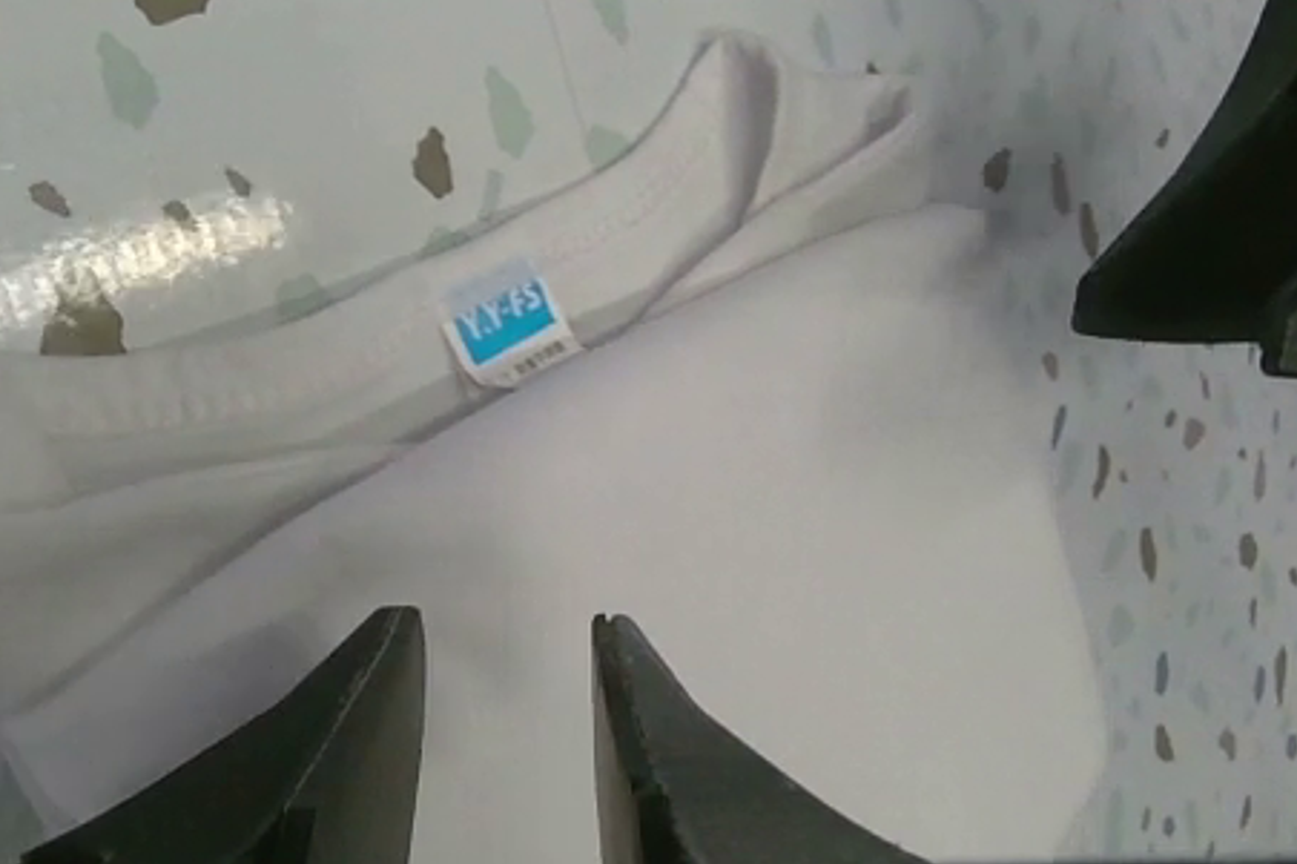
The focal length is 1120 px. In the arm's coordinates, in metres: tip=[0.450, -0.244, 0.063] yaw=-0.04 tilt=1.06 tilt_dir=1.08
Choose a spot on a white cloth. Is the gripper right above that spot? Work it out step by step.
White cloth: at (793, 469)
Going straight down, the gripper lands at: (322, 605)
Offset right in the image ≈ 0.116 m
Offset up in the image ≈ 0.027 m
Image right, in the arm's axes = (cos(yaw), sin(yaw)) = (cos(-0.04), sin(-0.04)) = (0.999, -0.040)
Image up, in the arm's axes = (-sin(yaw), cos(yaw)) = (0.040, 0.999)
Move = offset right × image right + offset up × image up = 0.116 × (0.999, -0.040) + 0.027 × (0.040, 0.999) = (0.117, 0.022) m
Goal = tip + move = (0.450, -0.244) + (0.117, 0.022) = (0.567, -0.222) m
Distance to move = √(0.117² + 0.022²) = 0.119 m
Lined up (within 0.02 m)? 0.119 ≥ 0.02, so no
